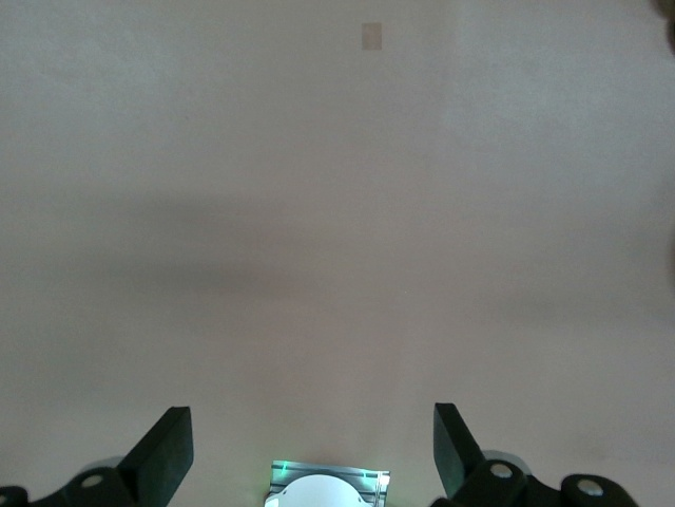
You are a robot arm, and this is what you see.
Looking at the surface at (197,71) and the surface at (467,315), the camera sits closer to the surface at (197,71).
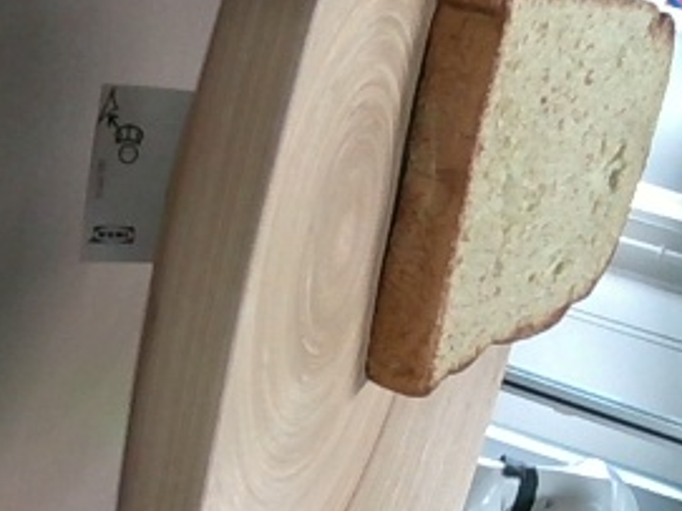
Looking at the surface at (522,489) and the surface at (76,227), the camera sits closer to the surface at (76,227).
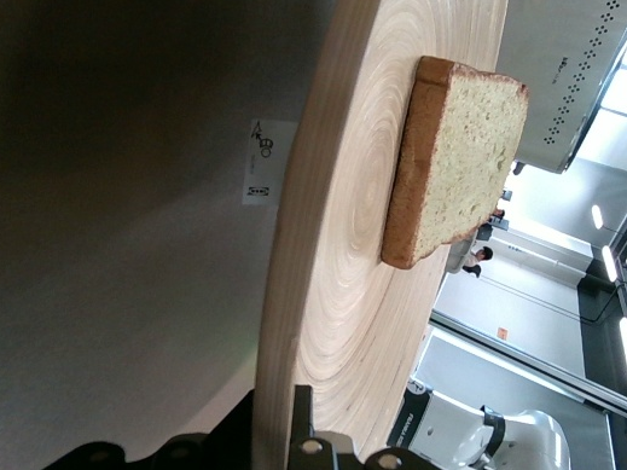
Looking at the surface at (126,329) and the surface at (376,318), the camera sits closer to the surface at (126,329).
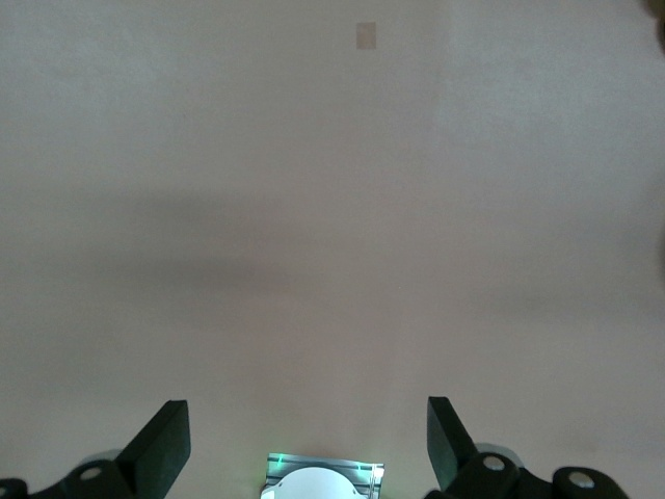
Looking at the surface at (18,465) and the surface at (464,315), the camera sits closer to the surface at (464,315).
